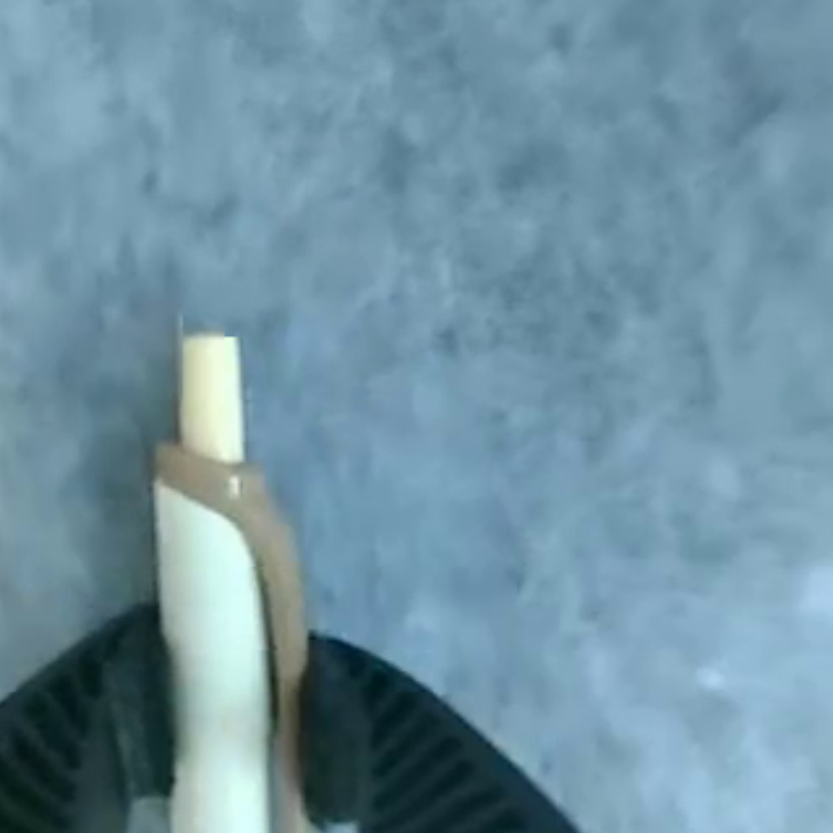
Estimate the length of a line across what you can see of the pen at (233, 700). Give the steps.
Physical size ≈ 1.2 cm
Edge pixels: (173, 703), (298, 697)
Size in pixels = √((298 − 173)² + (703 − 697)²) = 125 px
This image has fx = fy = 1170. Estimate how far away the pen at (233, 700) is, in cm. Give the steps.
Depth = focal length × physical size ÷ size in pixels = 1170 × 1.2 ÷ 125 = 11.2 cm
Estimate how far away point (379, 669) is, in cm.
11.1
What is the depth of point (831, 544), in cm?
11.4
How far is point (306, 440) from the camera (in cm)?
10.9
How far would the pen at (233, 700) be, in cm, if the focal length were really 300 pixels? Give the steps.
Depth = focal length × physical size ÷ size in pixels = 300 × 1.2 ÷ 125 = 2.9 cm
